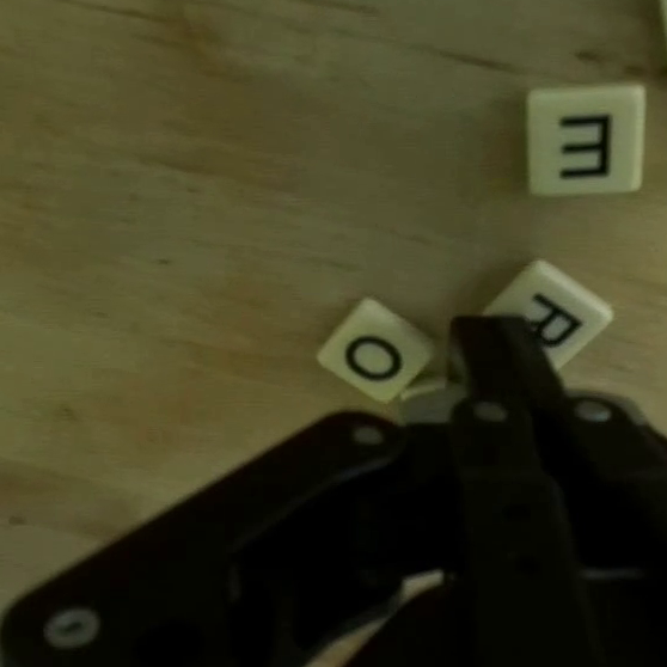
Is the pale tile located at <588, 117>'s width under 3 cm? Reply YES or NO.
YES
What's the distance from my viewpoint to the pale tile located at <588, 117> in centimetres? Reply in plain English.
Depth: 14.5 cm.
